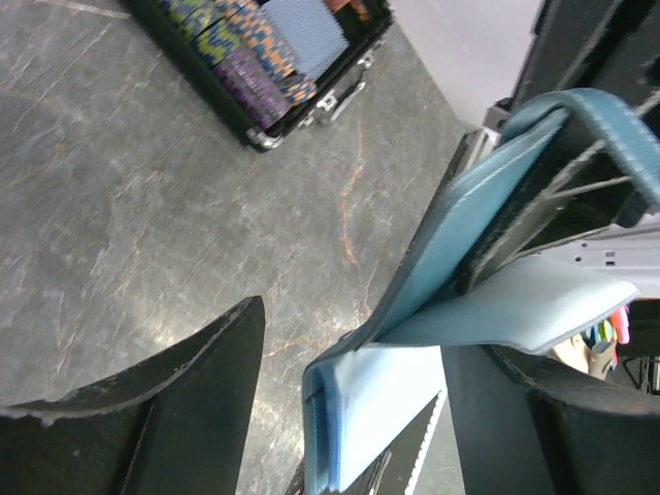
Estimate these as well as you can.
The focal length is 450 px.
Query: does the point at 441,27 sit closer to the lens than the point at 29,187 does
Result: nope
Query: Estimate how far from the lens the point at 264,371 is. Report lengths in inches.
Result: 16.0 inches, roughly.
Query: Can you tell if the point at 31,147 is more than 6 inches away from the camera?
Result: yep
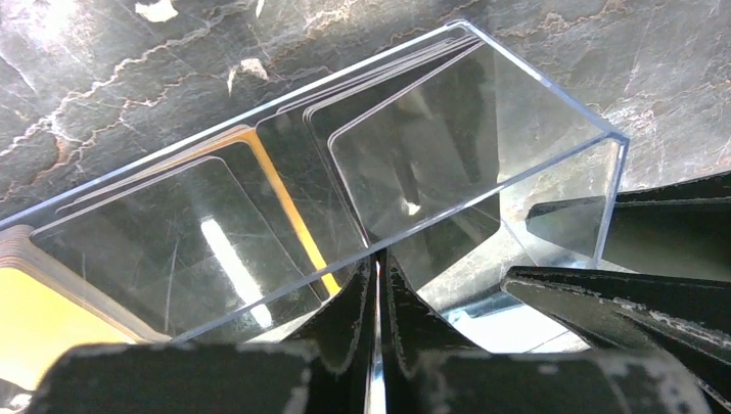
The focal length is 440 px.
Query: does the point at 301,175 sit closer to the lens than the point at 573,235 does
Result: yep
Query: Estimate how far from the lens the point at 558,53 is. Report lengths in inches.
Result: 5.8 inches, roughly.
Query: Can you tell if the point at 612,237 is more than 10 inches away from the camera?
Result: nope
